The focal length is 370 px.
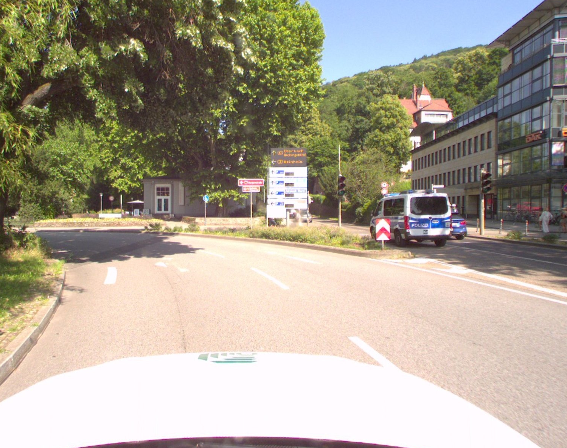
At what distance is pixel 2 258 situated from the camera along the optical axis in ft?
31.8

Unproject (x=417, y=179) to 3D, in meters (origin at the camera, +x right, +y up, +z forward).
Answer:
(21.36, 7.31, 65.57)

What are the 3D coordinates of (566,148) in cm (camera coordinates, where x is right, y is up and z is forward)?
(2181, 595, 3318)

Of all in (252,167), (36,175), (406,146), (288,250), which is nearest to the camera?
(36,175)

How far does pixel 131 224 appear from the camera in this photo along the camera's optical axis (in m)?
34.1

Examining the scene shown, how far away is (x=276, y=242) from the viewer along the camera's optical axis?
1802 centimetres

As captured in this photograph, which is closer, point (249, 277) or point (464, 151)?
point (249, 277)

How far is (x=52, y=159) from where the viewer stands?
39.9 m

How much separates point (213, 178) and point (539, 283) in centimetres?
3502

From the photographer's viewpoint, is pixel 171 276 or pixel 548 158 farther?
pixel 548 158

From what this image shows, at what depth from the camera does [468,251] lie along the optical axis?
50.0ft

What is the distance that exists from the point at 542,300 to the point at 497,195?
3956 cm

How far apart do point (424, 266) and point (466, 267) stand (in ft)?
3.34

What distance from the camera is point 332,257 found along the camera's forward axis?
1291 centimetres

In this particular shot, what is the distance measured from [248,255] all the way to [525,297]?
323 inches

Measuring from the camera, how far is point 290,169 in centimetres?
2111

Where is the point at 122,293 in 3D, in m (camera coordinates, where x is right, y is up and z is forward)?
(-3.21, -1.37, 6.86)

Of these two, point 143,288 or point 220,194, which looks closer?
point 143,288

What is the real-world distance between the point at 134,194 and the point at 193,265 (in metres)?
69.8

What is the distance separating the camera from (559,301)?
7012 millimetres

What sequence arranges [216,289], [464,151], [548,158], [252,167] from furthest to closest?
[464,151] → [252,167] → [548,158] → [216,289]

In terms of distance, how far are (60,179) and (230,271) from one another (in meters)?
35.1

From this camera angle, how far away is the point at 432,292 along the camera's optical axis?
752 cm
